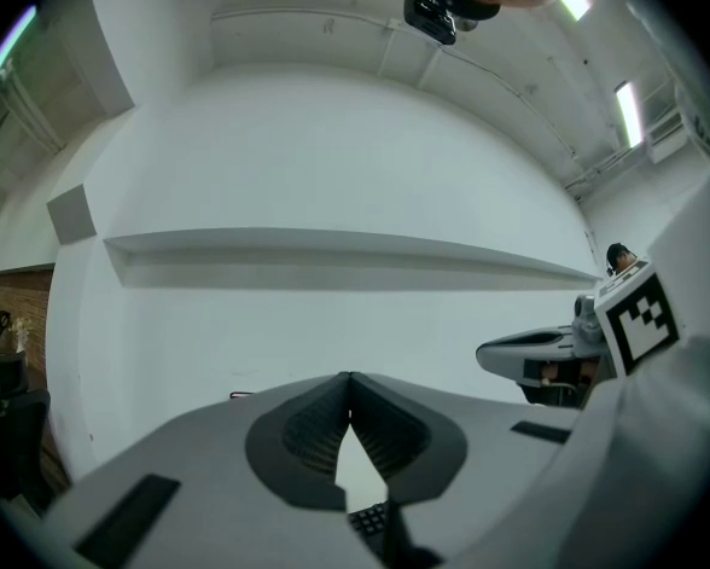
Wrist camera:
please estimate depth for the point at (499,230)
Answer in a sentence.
I'd estimate 27.3 inches.
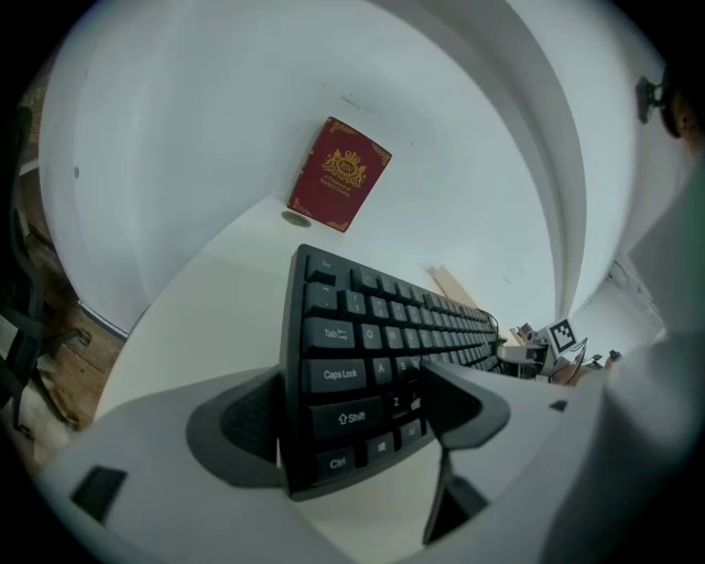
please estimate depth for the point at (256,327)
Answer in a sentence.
I'd estimate 5.0 inches.
